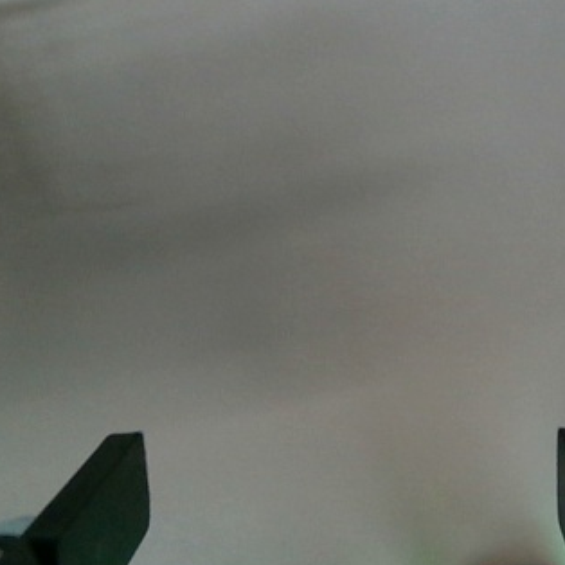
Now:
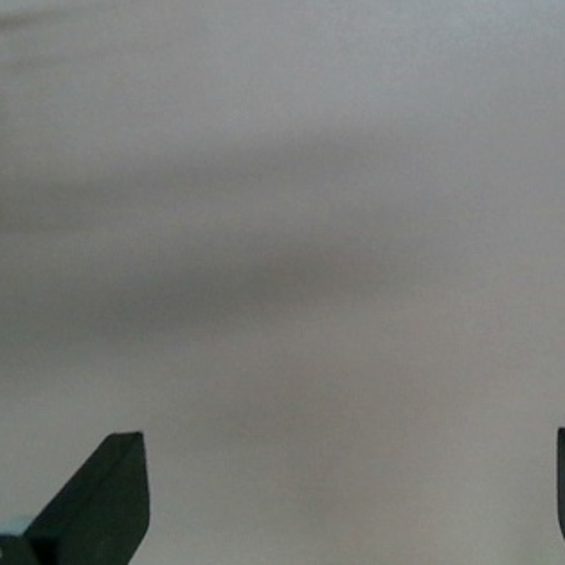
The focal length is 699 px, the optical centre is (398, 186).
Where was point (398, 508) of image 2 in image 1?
[463, 440]
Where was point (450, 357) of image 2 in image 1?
[506, 299]
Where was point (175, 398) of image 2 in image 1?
[242, 357]
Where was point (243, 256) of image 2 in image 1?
[297, 219]
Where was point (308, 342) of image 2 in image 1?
[367, 296]
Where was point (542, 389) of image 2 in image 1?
out of view
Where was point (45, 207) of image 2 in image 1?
[96, 187]
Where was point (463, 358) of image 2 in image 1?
[518, 300]
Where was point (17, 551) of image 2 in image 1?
on the gripper
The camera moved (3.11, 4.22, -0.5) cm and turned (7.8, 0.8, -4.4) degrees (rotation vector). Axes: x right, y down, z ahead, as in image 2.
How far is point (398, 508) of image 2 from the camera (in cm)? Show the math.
Match in image 1: (463, 440)
Lens distortion: small
Corrected for the turn = (463, 440) rotated by (-7.8, -0.8, 4.4) degrees = (432, 558)
Shift in y = 558 - 508 = 50 px
Pixels from centre = 558 - 186 = 372 px
Depth = (focal length × move down - pixels from centre × move ahead) / shift = (699 × 4.22 - 372 × (-0.5)) / 50 = (2949.78 - (-186)) / 50 = 3135.78 / 50 = 62.7 cm
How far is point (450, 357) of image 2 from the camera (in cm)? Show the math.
Match in image 1: (506, 299)
Lens distortion: small
Corrected for the turn = (506, 299) rotated by (-7.8, -0.8, 4.4) degrees = (486, 407)
Shift in y = 407 - 357 = 50 px
Pixels from centre = 407 - 186 = 221 px
Depth = (focal length × move down - pixels from centre × move ahead) / shift = (699 × 4.22 - 221 × (-0.5)) / 50 = (2949.78 - (-110.5)) / 50 = 3060.28 / 50 = 61.2 cm
